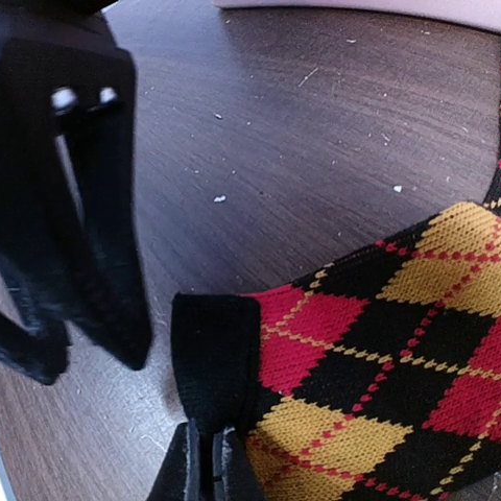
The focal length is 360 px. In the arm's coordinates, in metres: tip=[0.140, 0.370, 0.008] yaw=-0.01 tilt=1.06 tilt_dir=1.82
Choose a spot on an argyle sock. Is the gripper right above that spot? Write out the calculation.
Argyle sock: pixel (387, 391)
Where the gripper would land: (218, 438)
Error right in the image: about 0.051 m
Error up in the image: about 0.006 m
Image right, in the arm's axes = (cos(yaw), sin(yaw)) = (cos(-0.01), sin(-0.01)) = (1.000, -0.010)
Image up, in the arm's axes = (-sin(yaw), cos(yaw)) = (0.010, 1.000)
Move = error right * image right + error up * image up = 0.051 * (1.000, -0.010) + 0.006 * (0.010, 1.000) = (0.051, 0.005) m
New position = tip + move = (0.140, 0.370) + (0.051, 0.005) = (0.191, 0.375) m
Distance to move = sqrt(0.051^2 + 0.005^2) = 0.051 m
Lined up (within 0.02 m)? 0.051 >= 0.02, so no
